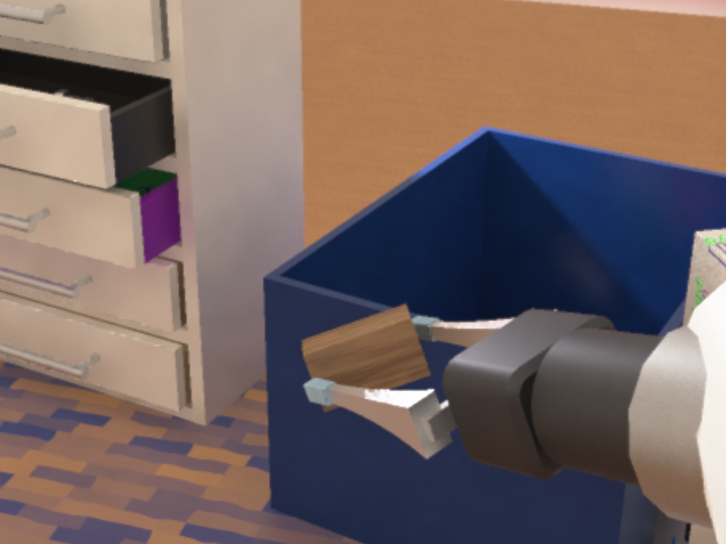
**Question:** Checking: how far is the block at column 367, row 353 from my camera right now, in meters? Leave out the unit.
**Answer:** 0.694

**Question:** Checking: how far is the spot at column 227, row 367 from my camera right now, in meters? Leave out the unit.
**Answer:** 1.159

**Question:** Checking: how far is the spot at column 437, row 348 from my camera right now, in meters? Leave out the unit.
**Answer:** 0.878

**Question:** Checking: how far is the spot at column 177, row 406 from my camera right now, in meters? Leave out the unit.
**Answer:** 1.136

**Question:** Checking: how far is the spot at column 133, row 354 from my camera right now, in meters? Leave out the unit.
**Answer:** 1.137

**Question:** Checking: how far is the spot at column 270, row 540 from my camera right now, in meters? Leave out the unit.
**Answer:** 1.000

**Question:** Give the depth of the spot at column 213, row 318 relative to the camera. (in meters) Leave out the unit.
**Answer:** 1.115

**Question:** what is distance between the spot at column 177, row 406 and the spot at column 437, row 348
(in meters) Leave out the unit.
**Answer:** 0.351

